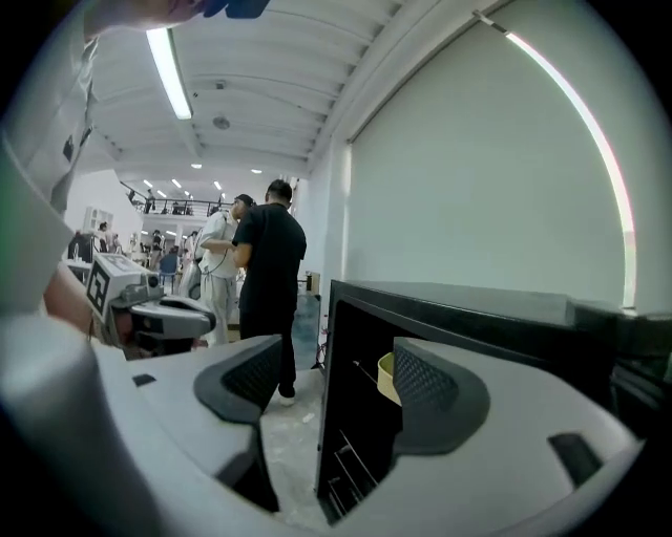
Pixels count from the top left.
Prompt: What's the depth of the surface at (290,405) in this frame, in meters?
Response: The surface at (290,405) sits about 0.932 meters away.

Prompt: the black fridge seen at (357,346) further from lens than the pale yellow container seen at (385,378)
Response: yes

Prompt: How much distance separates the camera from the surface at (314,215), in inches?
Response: Roughly 75.2 inches from the viewpoint.

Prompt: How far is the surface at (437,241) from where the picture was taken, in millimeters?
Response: Looks like 696 millimeters.

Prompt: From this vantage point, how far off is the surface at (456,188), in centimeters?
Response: The camera is 58.7 centimeters from the surface at (456,188).

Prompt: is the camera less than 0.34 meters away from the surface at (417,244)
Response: no

